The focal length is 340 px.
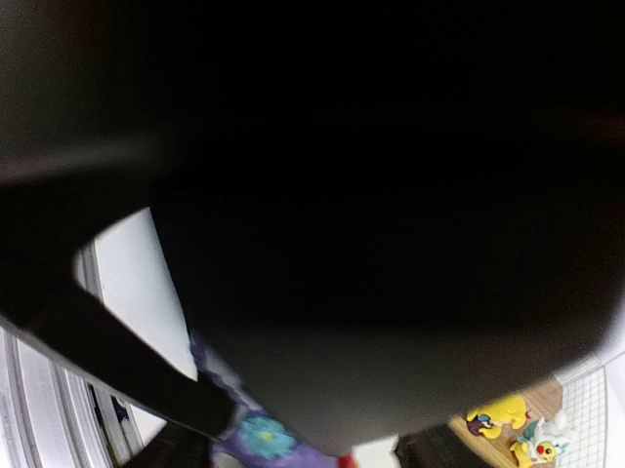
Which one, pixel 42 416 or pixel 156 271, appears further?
pixel 156 271

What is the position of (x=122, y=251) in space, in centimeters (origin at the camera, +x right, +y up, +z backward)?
(-14.6, -1.3, -24.1)

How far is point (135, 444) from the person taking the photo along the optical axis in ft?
0.53

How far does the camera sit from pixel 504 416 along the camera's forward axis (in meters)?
0.21

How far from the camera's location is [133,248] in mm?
246

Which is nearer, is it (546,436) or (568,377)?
(546,436)

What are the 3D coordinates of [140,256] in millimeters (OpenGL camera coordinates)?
(-132, -18, -245)

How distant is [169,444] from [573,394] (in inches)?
19.45

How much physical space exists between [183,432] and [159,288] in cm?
18.5

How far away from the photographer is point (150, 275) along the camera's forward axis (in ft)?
0.79

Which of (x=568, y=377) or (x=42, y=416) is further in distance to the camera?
(x=568, y=377)

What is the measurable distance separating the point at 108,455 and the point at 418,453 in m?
0.18

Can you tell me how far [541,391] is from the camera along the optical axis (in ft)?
1.04

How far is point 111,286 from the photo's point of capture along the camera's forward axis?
21.9 cm

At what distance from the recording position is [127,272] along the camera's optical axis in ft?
0.76

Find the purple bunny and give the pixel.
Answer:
[256, 440]

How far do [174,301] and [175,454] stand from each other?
0.19m

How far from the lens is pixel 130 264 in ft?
0.78
